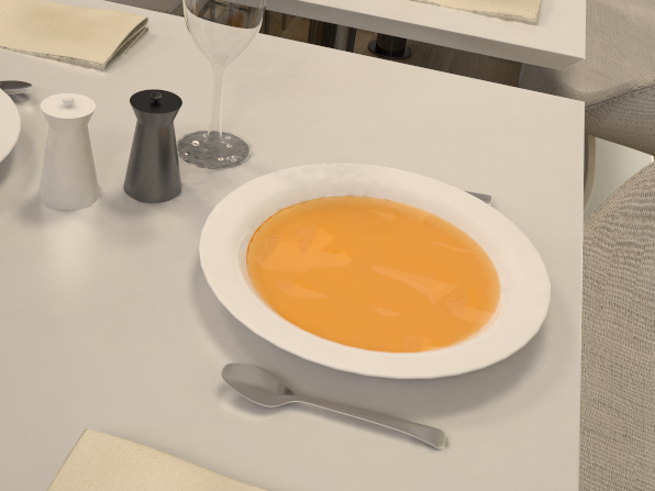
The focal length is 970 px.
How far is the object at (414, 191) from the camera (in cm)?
89.9
